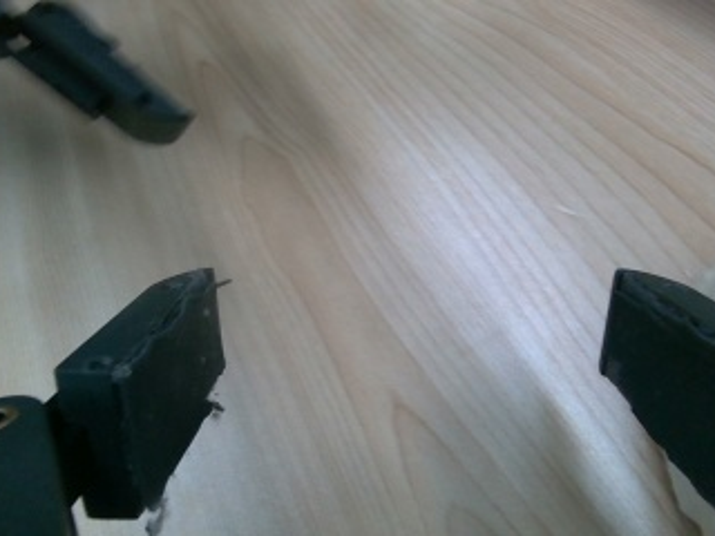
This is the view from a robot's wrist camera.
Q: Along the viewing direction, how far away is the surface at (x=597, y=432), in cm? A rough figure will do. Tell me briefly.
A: Depth: 13 centimeters.
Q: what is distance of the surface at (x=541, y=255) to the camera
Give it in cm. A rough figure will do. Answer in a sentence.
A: Its depth is about 15 centimeters.
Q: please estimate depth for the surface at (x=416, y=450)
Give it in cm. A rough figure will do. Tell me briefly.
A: Looks like 14 centimeters.
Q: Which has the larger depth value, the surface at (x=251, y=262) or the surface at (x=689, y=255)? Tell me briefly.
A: Looks like the surface at (x=251, y=262).
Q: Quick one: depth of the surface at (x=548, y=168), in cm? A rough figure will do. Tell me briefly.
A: About 17 centimeters from the camera.
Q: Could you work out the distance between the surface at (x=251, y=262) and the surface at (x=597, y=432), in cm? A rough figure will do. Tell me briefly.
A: 12 centimeters or so.
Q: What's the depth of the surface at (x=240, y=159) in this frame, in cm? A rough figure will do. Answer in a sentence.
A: It's 20 centimeters away.
